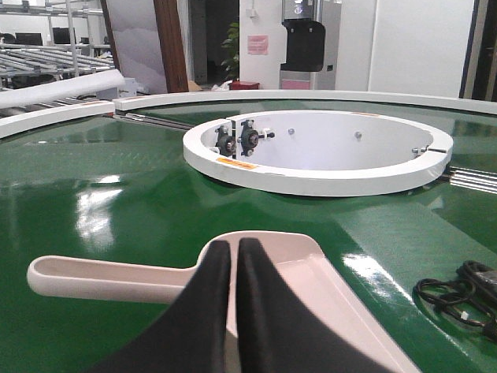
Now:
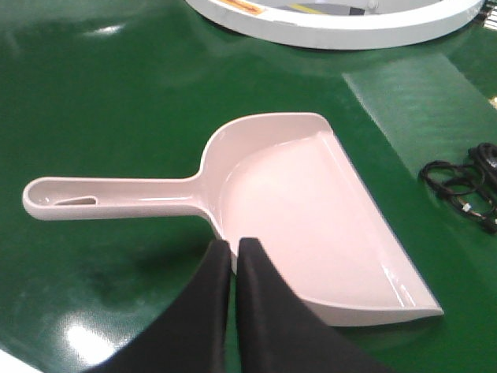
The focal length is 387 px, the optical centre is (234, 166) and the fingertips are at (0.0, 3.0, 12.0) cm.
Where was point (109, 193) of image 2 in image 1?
[109, 278]
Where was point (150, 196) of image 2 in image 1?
[148, 282]
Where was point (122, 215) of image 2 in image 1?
[119, 294]
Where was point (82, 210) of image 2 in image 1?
[81, 284]
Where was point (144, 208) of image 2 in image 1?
[142, 286]
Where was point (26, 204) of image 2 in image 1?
[31, 274]
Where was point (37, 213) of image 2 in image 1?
[40, 285]
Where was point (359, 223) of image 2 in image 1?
[359, 332]
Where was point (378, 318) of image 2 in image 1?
out of view
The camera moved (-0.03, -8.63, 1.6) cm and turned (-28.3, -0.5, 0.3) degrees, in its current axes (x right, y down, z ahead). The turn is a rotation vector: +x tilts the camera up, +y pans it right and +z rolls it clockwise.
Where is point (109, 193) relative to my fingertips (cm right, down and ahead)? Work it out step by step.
Match in image 1: (109, 278)
Lens distortion: small
With the camera's turn undone = (109, 278) rotated by (28.3, 0.5, -0.3) degrees = (115, 83)
Parallax in y = 83 - 193 = -110 px
Pixels from centre = 83 - 166 = -83 px
Depth = (focal length * move down - pixels from centre * move ahead) / parallax = (387 * (-8.63) - (-83) * 1.6) / (-110) = (-3339.81 - (-132.8)) / (-110) = -3207.01 / (-110) = 29.2 cm
Right of the camera = (x - centre x) * depth / focal length = (109 - 234) * 29.2 / 387 = -9.4 cm
Down from the camera = (y - centre y) * depth / focal length = (193 - 166) * 29.2 / 387 = 2.0 cm
From the fingertips = (right, down, depth) - fingertips = (-9.4, 2.0, 29.2) - (0.0, 3.0, 12.0) = (-9.4, -1.0, 17.2) cm
Would the fingertips close on that exact spot? no
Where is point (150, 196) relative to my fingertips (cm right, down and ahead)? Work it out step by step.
Match in image 1: (148, 282)
Lens distortion: small
With the camera's turn undone = (148, 282) rotated by (28.3, 0.5, -0.3) degrees = (154, 87)
Parallax in y = 87 - 196 = -109 px
Pixels from centre = 87 - 166 = -79 px
Depth = (focal length * move down - pixels from centre * move ahead) / parallax = (387 * (-8.63) - (-79) * 1.6) / (-109) = (-3339.81 - (-126.4)) / (-109) = -3213.41 / (-109) = 29.5 cm
Right of the camera = (x - centre x) * depth / focal length = (150 - 234) * 29.5 / 387 = -6.4 cm
Down from the camera = (y - centre y) * depth / focal length = (196 - 166) * 29.5 / 387 = 2.3 cm
From the fingertips = (right, down, depth) - fingertips = (-6.4, 2.3, 29.5) - (0.0, 3.0, 12.0) = (-6.4, -0.7, 17.5) cm
Would the fingertips close on that exact spot? no
